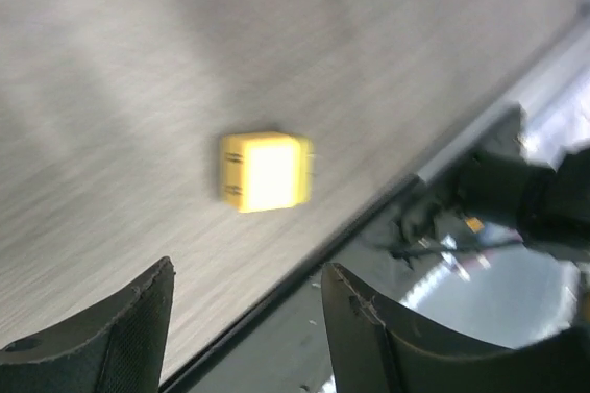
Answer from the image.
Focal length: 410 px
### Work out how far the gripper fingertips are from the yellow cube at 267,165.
Approx. 8.5 centimeters

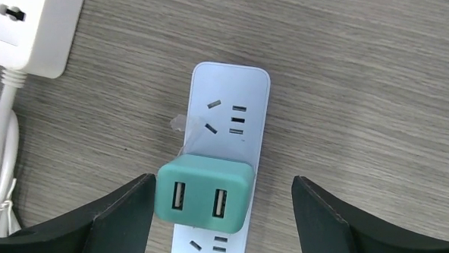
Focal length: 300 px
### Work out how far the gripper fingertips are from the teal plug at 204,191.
Approx. 2.5 centimeters

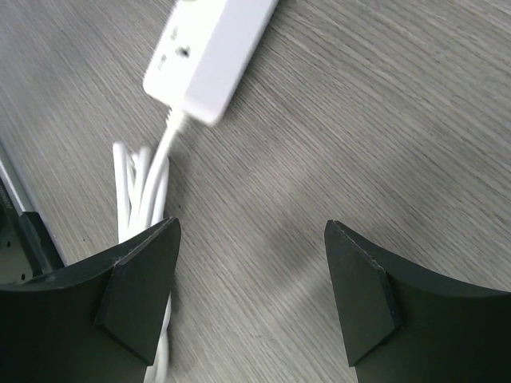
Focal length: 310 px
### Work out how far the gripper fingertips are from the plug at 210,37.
Approx. 10.7 centimeters

